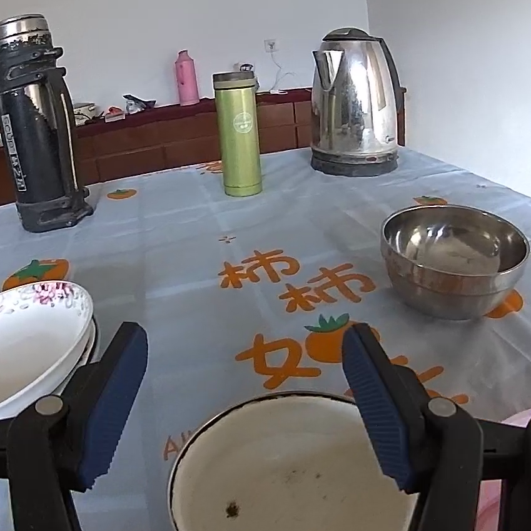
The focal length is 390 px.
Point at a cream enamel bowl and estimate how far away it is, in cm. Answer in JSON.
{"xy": [285, 505], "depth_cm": 15.9}
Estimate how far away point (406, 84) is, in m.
2.299
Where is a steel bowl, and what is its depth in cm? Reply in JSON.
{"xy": [455, 262], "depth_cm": 28.6}
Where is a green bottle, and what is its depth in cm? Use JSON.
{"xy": [232, 87], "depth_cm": 52.2}
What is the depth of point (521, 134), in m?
1.454
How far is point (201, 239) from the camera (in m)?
0.453
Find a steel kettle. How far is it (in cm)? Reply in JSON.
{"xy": [358, 102], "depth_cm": 59.1}
